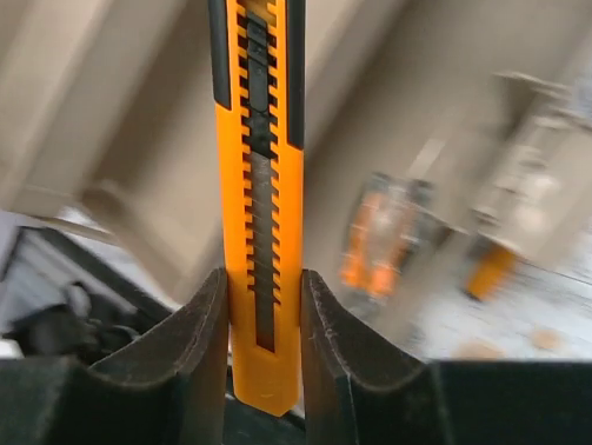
(1) Say which is nearer to the lens: the spot at pixel (26, 172) or the orange cutter at (261, 170).
Solution: the orange cutter at (261, 170)
(2) How far does the camera sit from the spot at pixel (153, 228)? Answer in mm.
Solution: 366 millimetres
(3) How far is the spot at pixel (293, 42) located from the orange cutter at (261, 170)? Answer in mm.
Solution: 34 millimetres
(4) Determine whether the spot at pixel (365, 378) is positioned farther from the camera than the spot at pixel (281, 434). Write 1 for yes and 0 for no.
Solution: 0
(5) What's the depth to the spot at pixel (258, 223)? Answer in mm.
Solution: 132 millimetres
(6) How far away does the spot at pixel (185, 241) sit from the point where this was shot? Answer in mm.
Solution: 349 millimetres
(7) Estimate the camera's range to the spot at pixel (293, 42). Answer in mm.
Solution: 114 millimetres
(8) What is the direct line distance between the spot at pixel (281, 434) and the spot at pixel (258, 223)? Answer in mm.
Solution: 373 millimetres
